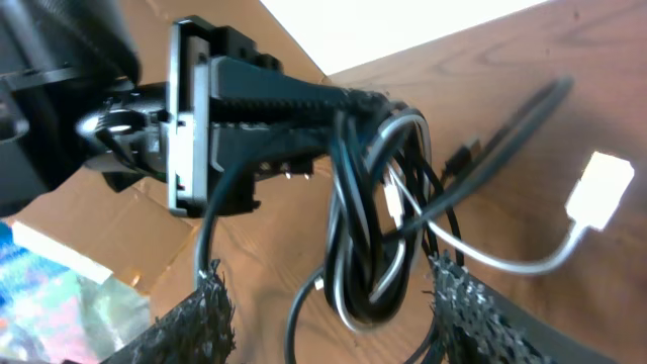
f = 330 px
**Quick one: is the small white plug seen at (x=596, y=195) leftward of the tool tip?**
Nope.

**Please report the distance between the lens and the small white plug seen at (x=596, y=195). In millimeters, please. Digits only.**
242

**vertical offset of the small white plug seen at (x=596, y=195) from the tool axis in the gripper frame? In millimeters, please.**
down: 40

